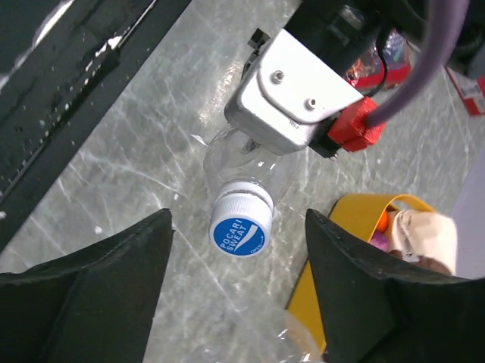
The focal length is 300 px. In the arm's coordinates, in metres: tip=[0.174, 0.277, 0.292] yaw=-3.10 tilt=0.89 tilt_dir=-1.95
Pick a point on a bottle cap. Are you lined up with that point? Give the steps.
Bottle cap: at (239, 228)
Going straight down, the gripper lands at: (237, 216)
Error right in the picture ≈ -0.003 m
Error up in the picture ≈ -0.004 m
Picture right, in the arm's axes = (cos(yaw), sin(yaw)) = (cos(-3.10), sin(-3.10)) = (-0.999, -0.042)
Picture up, in the arm's axes = (-sin(yaw), cos(yaw)) = (0.042, -0.999)
Move = error right * picture right + error up * picture up = -0.003 * (-0.999, -0.042) + (-0.004) * (0.042, -0.999) = (0.003, 0.004) m
New position = tip + move = (0.174, 0.277) + (0.003, 0.004) = (0.177, 0.281) m
Length of the move = sqrt(0.003^2 + 0.004^2) = 0.005 m
Lined up (within 0.02 m)? 0.005 < 0.02, so yes
